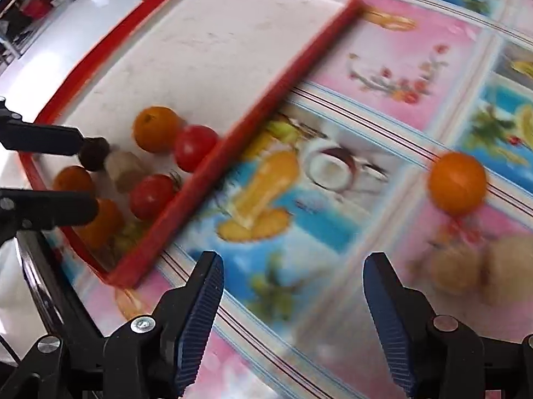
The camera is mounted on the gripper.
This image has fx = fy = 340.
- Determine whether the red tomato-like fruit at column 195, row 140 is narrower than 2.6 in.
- yep
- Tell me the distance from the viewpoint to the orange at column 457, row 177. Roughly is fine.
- Estimated at 0.15 m.
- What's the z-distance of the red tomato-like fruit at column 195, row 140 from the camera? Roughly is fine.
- Estimated at 0.21 m.
